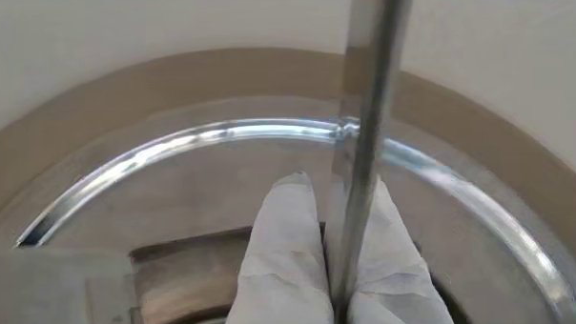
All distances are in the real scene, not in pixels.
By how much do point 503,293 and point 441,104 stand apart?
100 mm

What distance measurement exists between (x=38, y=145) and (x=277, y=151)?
0.338 ft

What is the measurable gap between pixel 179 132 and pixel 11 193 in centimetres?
7.5

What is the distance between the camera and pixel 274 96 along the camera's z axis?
0.965 feet

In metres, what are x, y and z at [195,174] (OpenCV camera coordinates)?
(-0.040, 0.006, 0.268)

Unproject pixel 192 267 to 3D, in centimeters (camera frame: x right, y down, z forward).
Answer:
(-3.8, 4.2, 24.0)

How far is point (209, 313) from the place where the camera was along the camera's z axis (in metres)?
0.231

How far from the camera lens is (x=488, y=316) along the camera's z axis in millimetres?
249

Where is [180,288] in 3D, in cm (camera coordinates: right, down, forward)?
(-4.1, 4.9, 23.4)

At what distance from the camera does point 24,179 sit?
0.252 m

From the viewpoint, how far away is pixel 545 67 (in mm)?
334

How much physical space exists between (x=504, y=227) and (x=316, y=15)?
145mm

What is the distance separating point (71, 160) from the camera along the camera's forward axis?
10.15 inches

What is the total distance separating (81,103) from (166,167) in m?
0.050

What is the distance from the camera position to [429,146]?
0.292m

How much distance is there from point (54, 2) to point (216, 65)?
8.7 cm

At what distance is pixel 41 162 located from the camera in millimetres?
258

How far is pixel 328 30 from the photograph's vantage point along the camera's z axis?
1.074 ft
